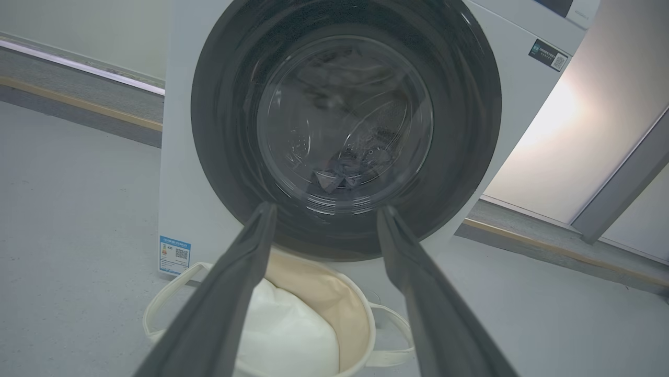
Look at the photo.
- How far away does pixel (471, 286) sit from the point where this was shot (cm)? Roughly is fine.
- about 101 cm
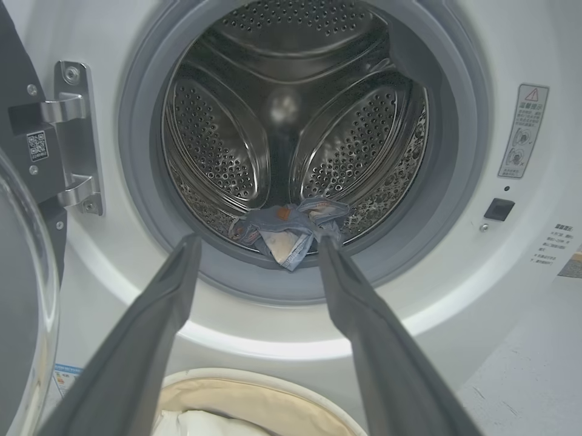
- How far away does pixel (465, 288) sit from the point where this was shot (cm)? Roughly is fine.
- about 36 cm
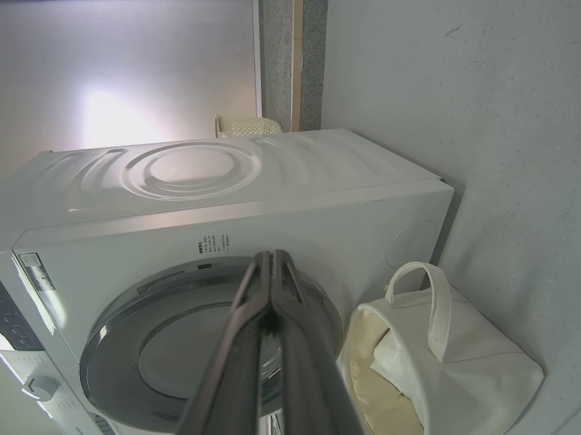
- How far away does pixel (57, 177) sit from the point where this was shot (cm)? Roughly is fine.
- about 54 cm
